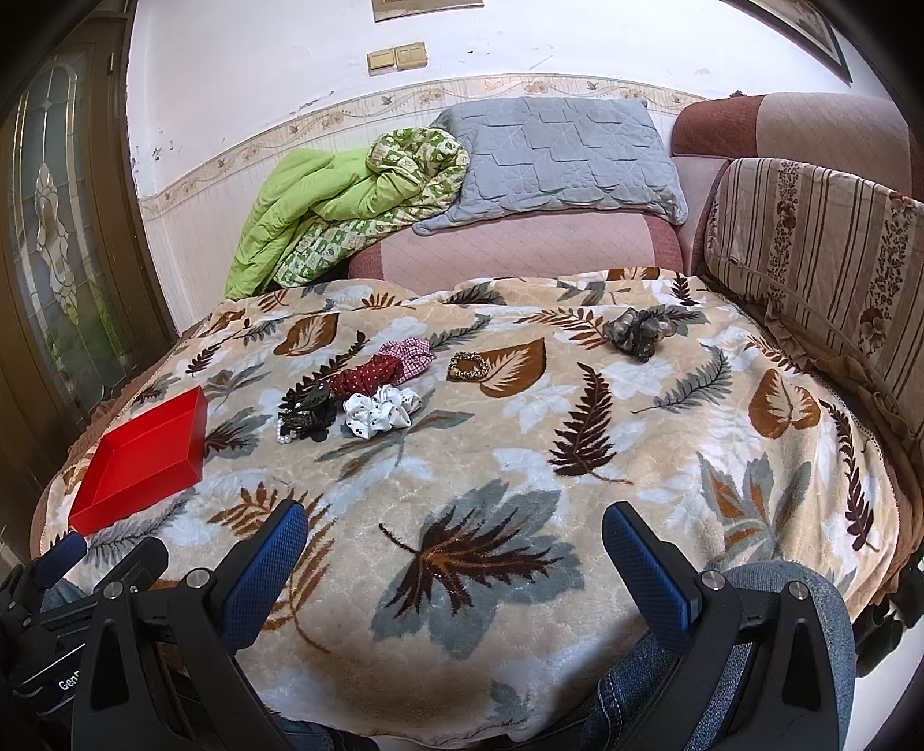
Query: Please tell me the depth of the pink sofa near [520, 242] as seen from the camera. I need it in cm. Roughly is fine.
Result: 71
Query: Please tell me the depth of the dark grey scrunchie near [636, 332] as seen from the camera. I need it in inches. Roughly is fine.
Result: 17
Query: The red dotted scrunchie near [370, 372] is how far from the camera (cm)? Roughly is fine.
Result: 42
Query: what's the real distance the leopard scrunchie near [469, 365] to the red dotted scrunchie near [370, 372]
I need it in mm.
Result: 137
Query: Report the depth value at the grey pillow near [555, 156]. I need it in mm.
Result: 649
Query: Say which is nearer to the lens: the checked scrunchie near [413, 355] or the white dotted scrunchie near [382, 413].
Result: white dotted scrunchie
